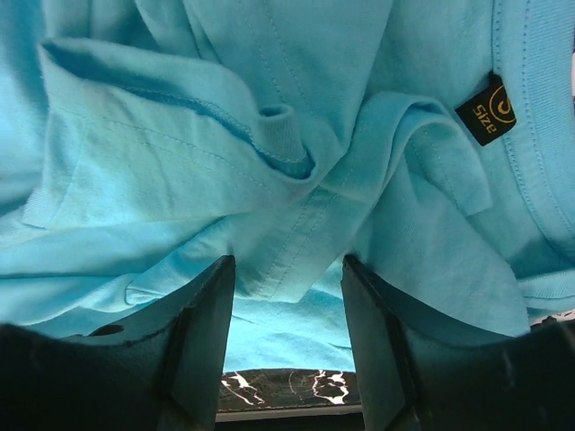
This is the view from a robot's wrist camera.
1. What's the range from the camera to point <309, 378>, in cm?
About 23.2 cm from the camera.
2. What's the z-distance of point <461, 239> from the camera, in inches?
About 5.1 in from the camera.
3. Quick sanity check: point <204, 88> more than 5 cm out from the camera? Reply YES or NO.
YES
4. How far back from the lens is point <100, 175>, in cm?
11.9 cm, roughly.
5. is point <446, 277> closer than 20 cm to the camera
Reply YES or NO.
YES
